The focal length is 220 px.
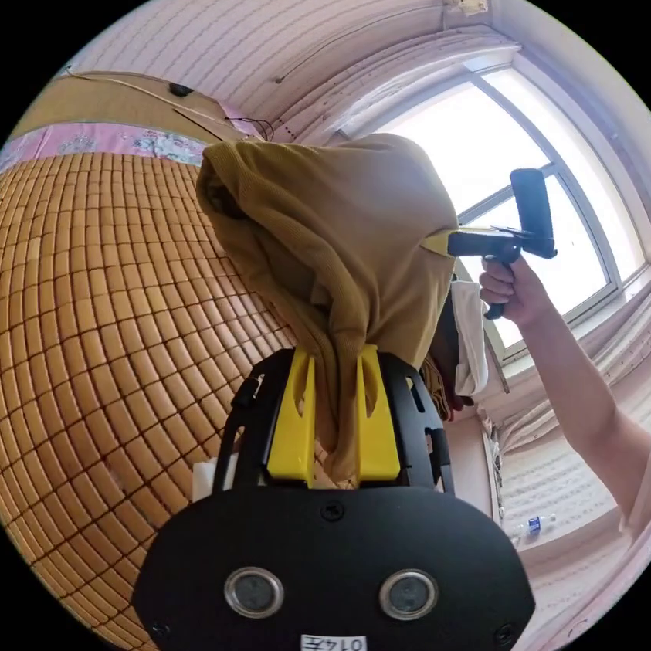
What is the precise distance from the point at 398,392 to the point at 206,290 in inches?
13.25

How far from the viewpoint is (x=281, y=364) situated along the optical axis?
0.328 ft

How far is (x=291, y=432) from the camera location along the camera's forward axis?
0.229ft

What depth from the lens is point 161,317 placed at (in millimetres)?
243

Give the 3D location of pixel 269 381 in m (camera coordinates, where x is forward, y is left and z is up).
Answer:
(0.090, 0.024, -0.024)

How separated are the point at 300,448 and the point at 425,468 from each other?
42 millimetres

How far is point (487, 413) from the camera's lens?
124.7cm

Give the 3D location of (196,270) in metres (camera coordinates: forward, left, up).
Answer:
(0.324, 0.215, 0.093)

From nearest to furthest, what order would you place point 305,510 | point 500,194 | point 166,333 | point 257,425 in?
point 305,510, point 257,425, point 166,333, point 500,194

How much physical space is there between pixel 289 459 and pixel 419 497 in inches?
1.63

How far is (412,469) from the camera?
0.055 m

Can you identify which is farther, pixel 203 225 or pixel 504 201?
pixel 504 201

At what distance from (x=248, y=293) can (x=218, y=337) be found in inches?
4.76

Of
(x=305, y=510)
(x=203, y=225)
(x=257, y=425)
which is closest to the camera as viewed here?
(x=305, y=510)

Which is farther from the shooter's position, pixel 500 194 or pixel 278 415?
pixel 500 194

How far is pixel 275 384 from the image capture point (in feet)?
0.289

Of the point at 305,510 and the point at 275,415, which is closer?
the point at 305,510

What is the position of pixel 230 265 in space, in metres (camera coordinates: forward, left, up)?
(0.392, 0.183, 0.117)

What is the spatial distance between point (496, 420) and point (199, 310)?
74.31 inches

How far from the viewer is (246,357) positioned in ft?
1.046

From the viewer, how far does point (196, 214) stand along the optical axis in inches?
14.94

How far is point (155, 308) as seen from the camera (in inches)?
9.52

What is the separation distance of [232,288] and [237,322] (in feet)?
0.229
